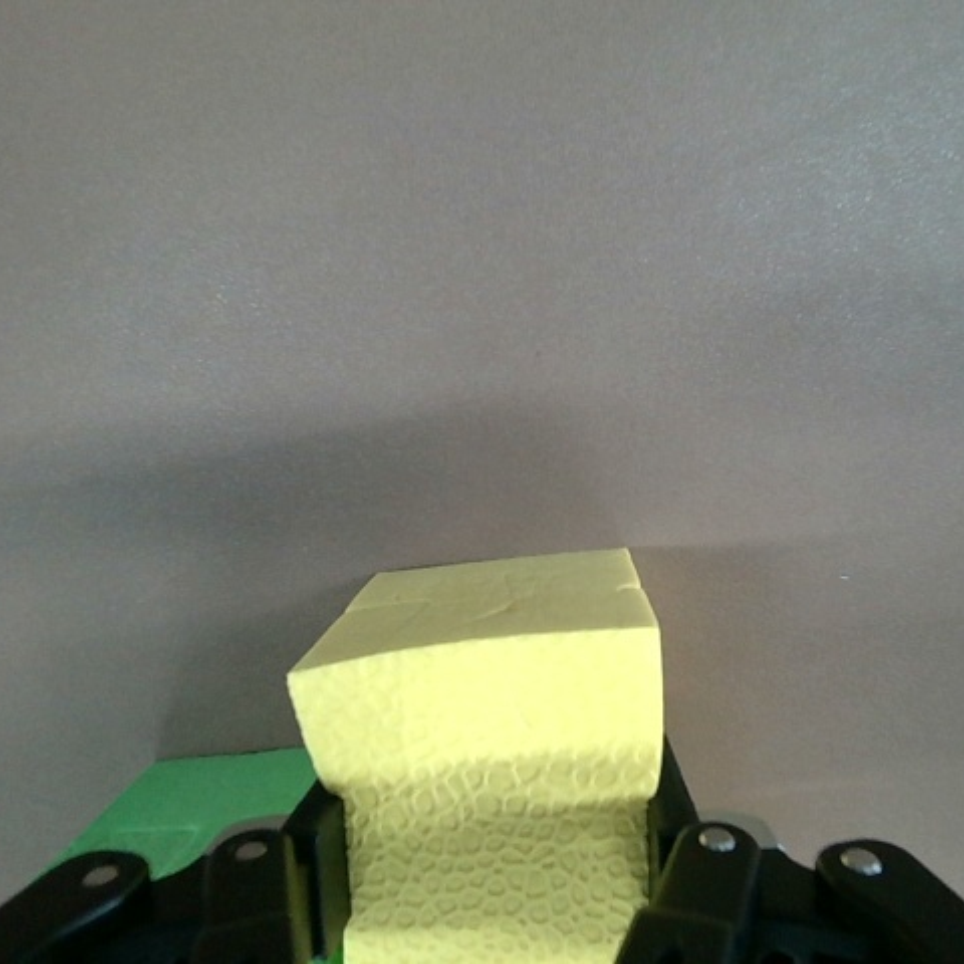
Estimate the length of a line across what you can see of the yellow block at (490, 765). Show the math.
Actual size ≈ 5.7 cm
Endpoints: (322, 780), (658, 752)
Size in the image = √((658 − 322)² + (780 − 752)²) = 337 px
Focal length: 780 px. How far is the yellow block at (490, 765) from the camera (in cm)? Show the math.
Distance from the camera = focal length × actual size ÷ size in the image = 780 × 5.7 ÷ 337 = 13.2 cm
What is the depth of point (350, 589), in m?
0.185
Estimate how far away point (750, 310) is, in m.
0.168
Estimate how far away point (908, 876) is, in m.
0.102
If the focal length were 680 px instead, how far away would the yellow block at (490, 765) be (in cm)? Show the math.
Distance from the camera = focal length × actual size ÷ size in the image = 680 × 5.7 ÷ 337 = 11.5 cm
